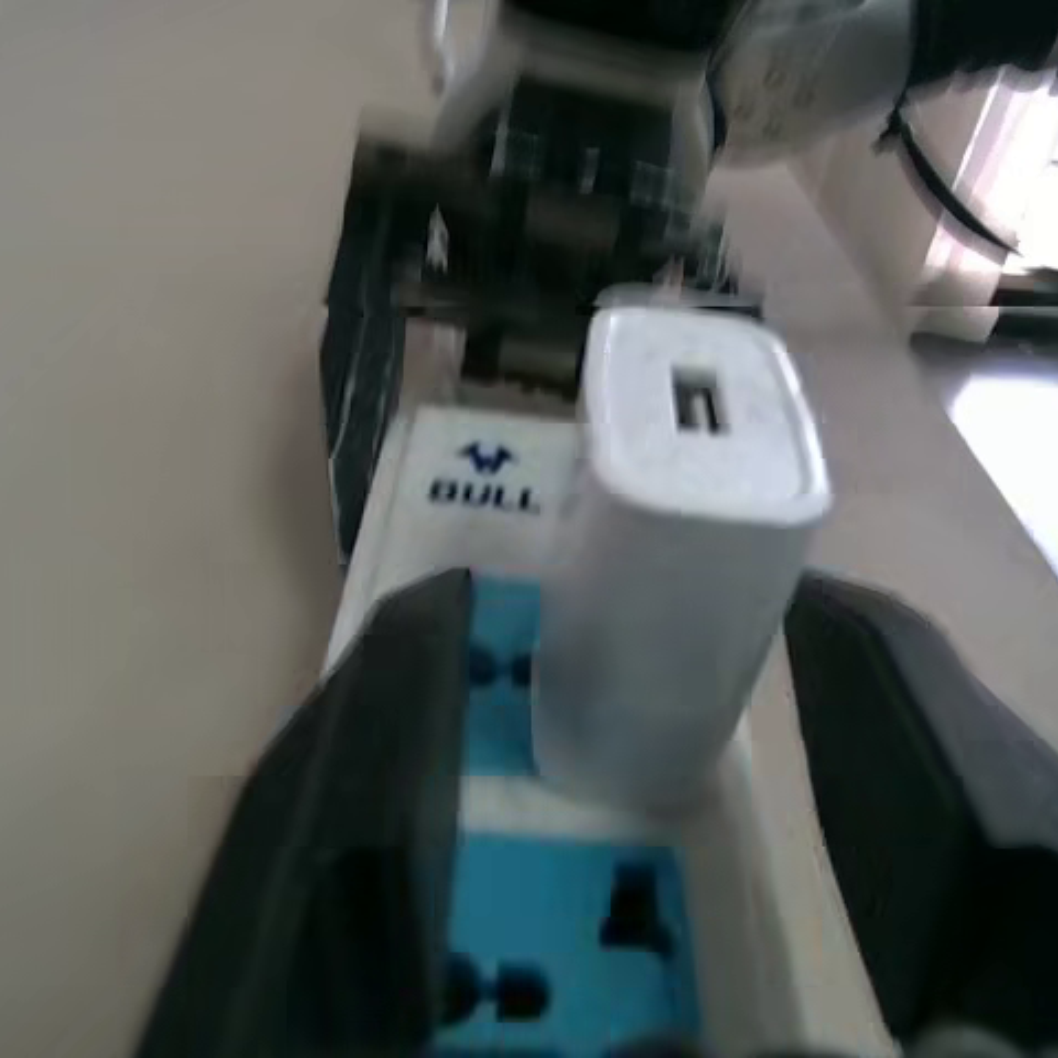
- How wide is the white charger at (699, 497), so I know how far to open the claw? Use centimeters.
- I'd estimate 2.4 centimeters.
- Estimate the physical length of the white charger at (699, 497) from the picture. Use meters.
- I'd put the white charger at (699, 497) at 0.057 meters.
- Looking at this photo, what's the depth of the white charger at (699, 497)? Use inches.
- It's 3.1 inches away.
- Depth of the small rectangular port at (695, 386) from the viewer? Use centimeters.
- That's 9.3 centimeters.
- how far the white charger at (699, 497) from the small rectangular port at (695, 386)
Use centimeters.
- Estimated: 1.9 centimeters.
